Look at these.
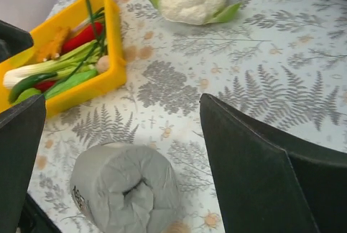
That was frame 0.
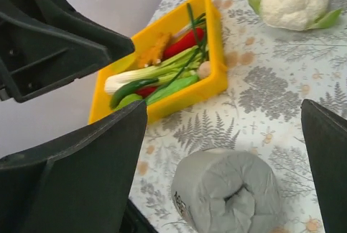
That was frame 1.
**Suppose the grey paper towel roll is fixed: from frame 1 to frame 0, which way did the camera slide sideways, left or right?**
right

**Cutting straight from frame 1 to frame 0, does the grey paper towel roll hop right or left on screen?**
left

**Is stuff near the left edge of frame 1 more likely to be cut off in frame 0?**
yes

